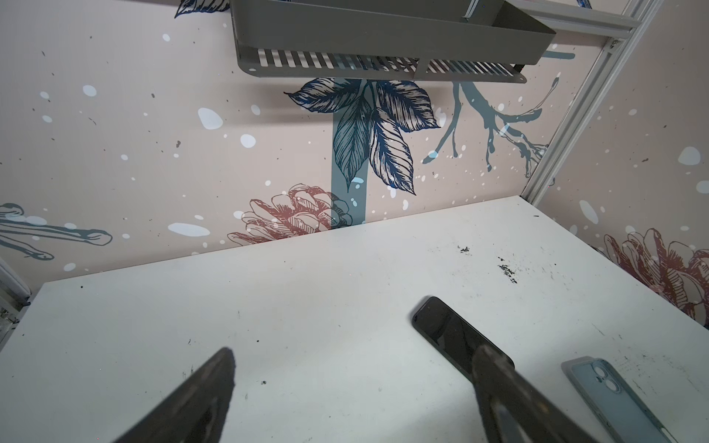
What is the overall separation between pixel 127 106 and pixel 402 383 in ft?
1.714

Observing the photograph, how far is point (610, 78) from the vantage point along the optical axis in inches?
22.73

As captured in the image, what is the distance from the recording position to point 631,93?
55.4 cm

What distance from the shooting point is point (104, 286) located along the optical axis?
16.38 inches

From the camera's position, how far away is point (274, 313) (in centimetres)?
40.8

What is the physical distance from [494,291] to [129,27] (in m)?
0.675

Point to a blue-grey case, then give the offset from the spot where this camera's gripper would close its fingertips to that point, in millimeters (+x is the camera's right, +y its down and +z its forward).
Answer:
(614, 399), offset (377, 196, 264)

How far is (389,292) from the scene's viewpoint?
0.462m

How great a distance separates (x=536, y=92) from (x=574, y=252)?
367mm

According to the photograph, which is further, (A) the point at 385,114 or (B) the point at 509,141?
(B) the point at 509,141

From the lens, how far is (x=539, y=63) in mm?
541

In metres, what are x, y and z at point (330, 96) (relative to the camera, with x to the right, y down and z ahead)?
(-0.039, -0.195, 0.435)

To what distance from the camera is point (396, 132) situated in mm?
523

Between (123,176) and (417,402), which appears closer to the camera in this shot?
(417,402)

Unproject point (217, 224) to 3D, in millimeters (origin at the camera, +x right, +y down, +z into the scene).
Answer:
(-262, 16, 483)

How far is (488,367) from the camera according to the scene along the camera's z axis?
0.084 meters

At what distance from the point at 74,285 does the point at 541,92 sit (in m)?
0.999

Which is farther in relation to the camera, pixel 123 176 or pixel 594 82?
pixel 594 82
